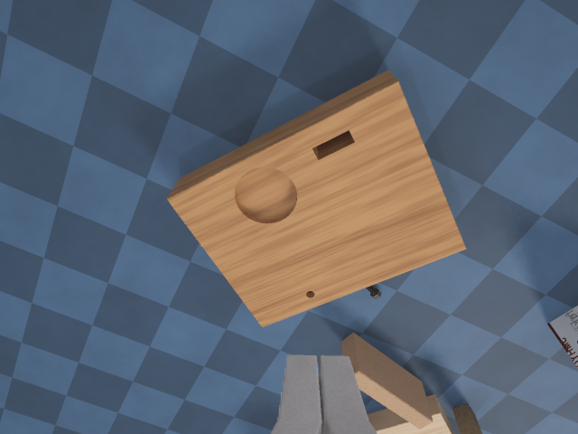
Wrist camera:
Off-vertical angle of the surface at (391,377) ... 0°
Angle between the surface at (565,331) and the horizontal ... 90°
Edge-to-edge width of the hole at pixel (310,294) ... 0.7 cm
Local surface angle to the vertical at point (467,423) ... 0°
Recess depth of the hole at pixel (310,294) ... 0.6 cm
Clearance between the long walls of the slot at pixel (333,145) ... 0.9 cm
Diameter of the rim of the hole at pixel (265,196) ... 4.2 cm
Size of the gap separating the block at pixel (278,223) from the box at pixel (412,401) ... 6.9 cm
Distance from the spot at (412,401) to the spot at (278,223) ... 21.3 cm
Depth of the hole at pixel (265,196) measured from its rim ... 0.6 cm
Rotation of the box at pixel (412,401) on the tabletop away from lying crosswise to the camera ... 41°
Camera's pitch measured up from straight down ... 29°
